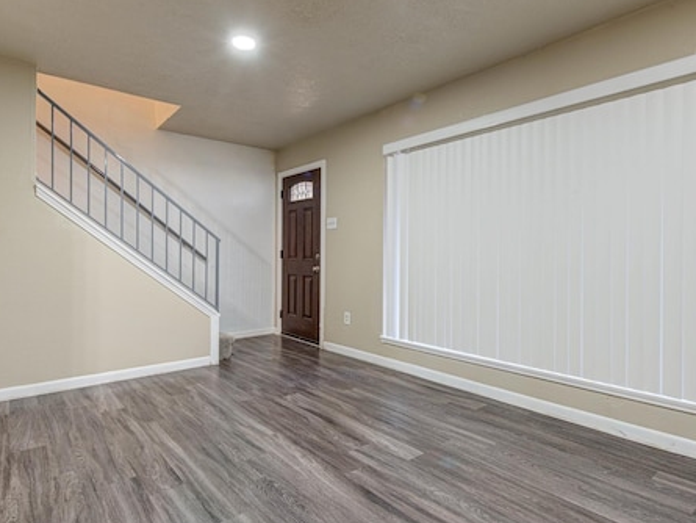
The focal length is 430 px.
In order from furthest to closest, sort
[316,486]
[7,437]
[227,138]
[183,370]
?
[227,138], [183,370], [7,437], [316,486]

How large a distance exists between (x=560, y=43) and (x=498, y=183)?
102cm

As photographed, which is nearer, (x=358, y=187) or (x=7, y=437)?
(x=7, y=437)

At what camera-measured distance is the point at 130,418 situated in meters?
2.83

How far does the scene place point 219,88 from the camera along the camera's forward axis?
3.69 meters

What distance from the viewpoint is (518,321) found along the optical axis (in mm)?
3180

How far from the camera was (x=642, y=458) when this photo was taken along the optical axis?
7.75 feet

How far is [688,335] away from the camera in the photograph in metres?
2.40

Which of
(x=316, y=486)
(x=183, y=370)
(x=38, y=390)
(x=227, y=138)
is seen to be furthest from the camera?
(x=227, y=138)

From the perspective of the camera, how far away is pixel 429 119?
378 centimetres

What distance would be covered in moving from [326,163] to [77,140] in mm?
2604

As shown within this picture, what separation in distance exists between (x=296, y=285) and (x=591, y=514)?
4.13 metres

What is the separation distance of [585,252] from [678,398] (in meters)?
0.95

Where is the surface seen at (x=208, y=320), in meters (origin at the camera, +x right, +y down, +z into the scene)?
(-1.36, 0.57, 4.19)

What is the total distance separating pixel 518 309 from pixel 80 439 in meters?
2.98

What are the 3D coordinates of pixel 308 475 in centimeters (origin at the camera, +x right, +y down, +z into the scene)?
(-19, 106, 215)

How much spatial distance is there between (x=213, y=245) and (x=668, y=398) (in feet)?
15.3

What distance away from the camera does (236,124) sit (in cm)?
470

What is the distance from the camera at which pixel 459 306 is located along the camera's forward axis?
3.61 metres

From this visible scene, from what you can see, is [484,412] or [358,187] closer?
[484,412]

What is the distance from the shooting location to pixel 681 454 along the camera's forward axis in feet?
7.84

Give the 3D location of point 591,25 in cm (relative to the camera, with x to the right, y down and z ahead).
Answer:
(154, -149, 268)

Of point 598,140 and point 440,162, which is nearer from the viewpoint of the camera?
point 598,140
